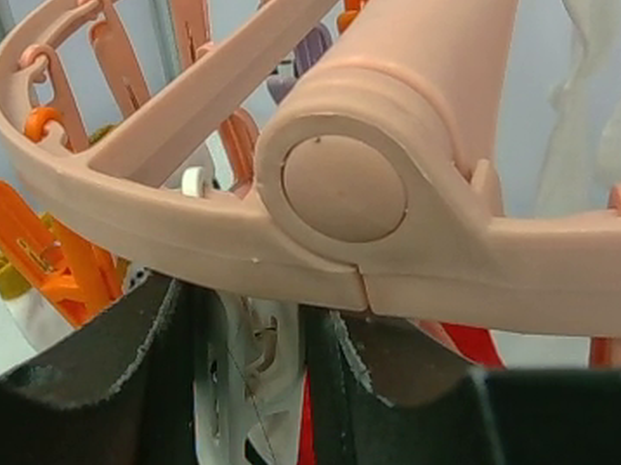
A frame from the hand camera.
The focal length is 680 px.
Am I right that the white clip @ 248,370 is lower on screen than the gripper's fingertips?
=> yes
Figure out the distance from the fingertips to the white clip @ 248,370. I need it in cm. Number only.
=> 2.9
